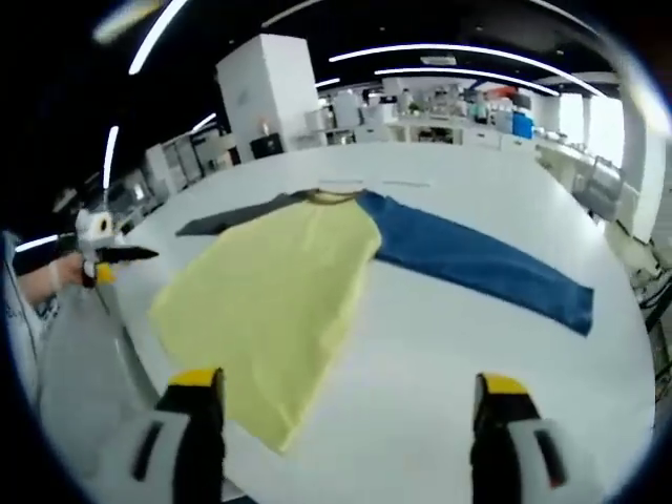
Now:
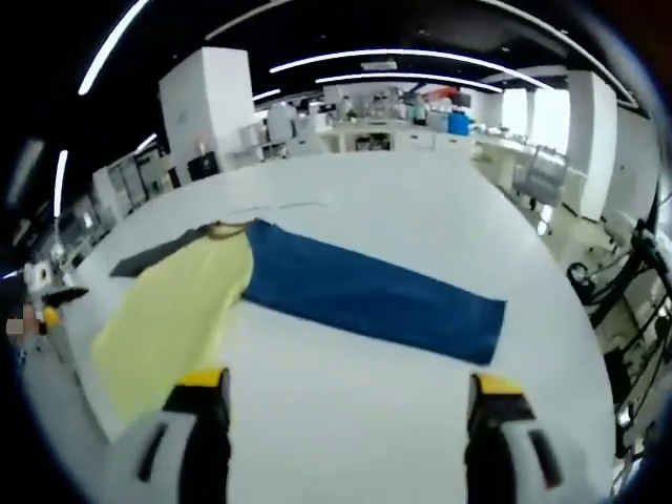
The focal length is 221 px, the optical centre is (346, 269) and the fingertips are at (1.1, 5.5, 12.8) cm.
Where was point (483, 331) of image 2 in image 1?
[580, 308]
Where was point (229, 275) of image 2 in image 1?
[349, 237]
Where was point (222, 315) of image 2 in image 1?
[360, 270]
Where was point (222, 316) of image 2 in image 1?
[360, 271]
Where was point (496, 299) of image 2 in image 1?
[585, 286]
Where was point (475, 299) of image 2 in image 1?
[572, 283]
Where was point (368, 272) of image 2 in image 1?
[489, 247]
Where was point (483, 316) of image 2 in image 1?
[579, 297]
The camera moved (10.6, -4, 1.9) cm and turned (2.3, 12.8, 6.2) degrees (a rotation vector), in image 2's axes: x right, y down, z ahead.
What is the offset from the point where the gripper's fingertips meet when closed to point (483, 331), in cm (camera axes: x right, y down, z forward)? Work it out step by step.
Same point in image 1: (580, 308)
Lens distortion: too large to triangulate
Depth ≈ 18.3 cm
Right of the camera ≈ 13.6 cm
Down from the camera ≈ 6.2 cm
From the fingertips = (right, down, depth) - fingertips = (13.6, 6.2, 18.3) - (1.1, 5.5, 12.8) = (12.5, 0.7, 5.5) cm
Between the fingers? no
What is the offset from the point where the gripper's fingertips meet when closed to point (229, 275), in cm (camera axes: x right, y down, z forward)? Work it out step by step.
Same point in image 1: (349, 237)
Lens distortion: too large to triangulate
Depth ≈ 29.0 cm
Right of the camera ≈ -17.0 cm
Down from the camera ≈ 0.9 cm
From the fingertips = (right, down, depth) - fingertips = (-17.0, 0.9, 29.0) - (1.1, 5.5, 12.8) = (-18.1, -4.6, 16.2) cm
Between the fingers? no
